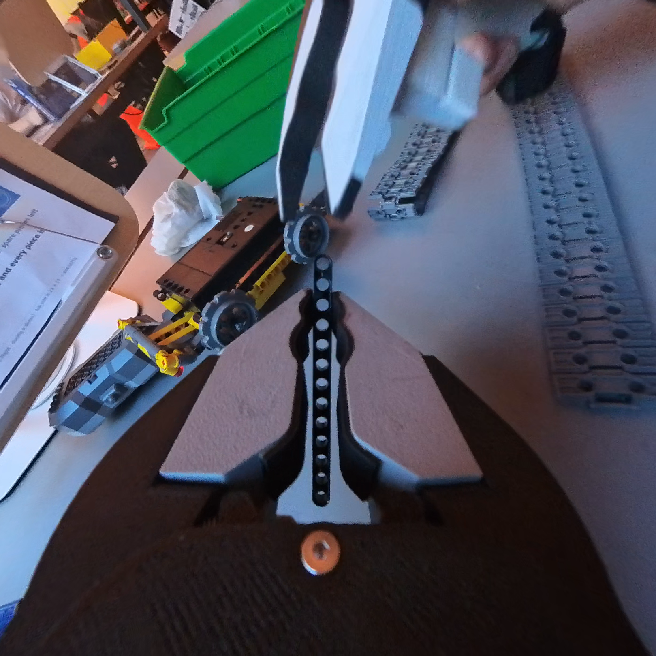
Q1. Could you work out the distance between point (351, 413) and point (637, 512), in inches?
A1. Somewhere around 4.9 in.

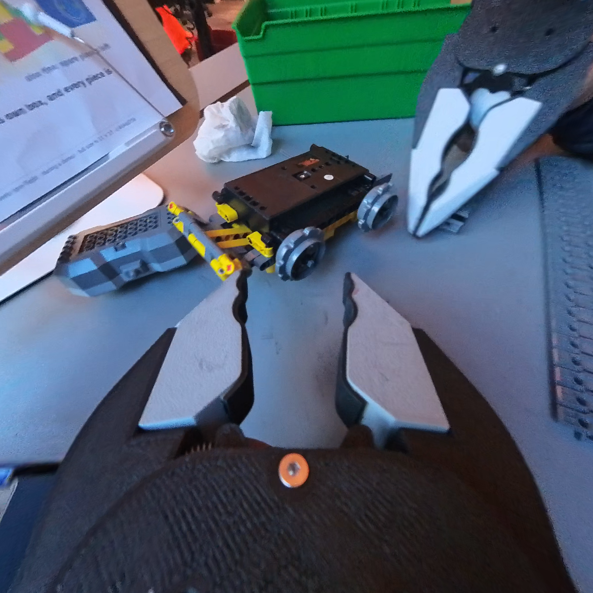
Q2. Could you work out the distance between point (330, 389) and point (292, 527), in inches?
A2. Somewhere around 4.9 in.

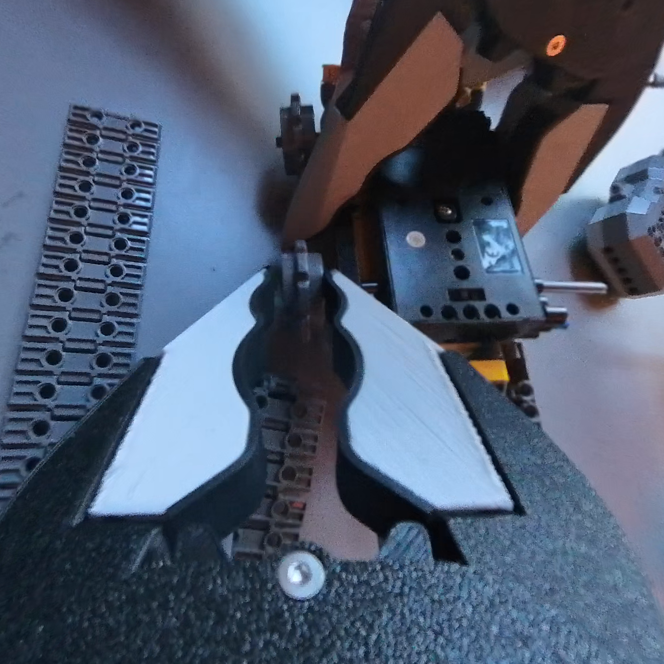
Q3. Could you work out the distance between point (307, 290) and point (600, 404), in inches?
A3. Somewhere around 8.3 in.

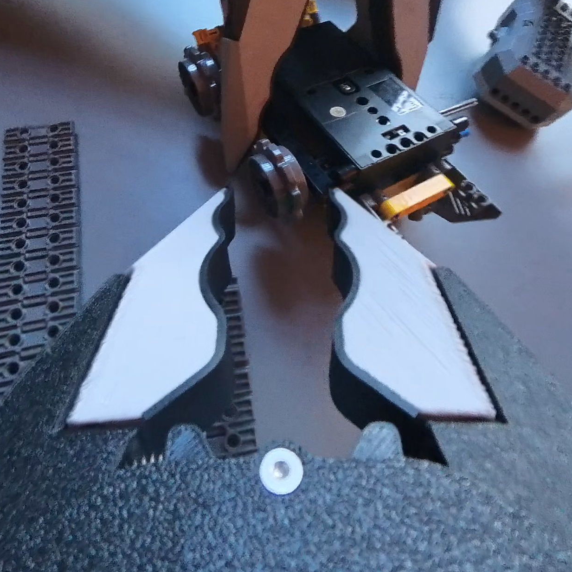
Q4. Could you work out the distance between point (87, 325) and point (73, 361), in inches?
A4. Somewhere around 0.4 in.

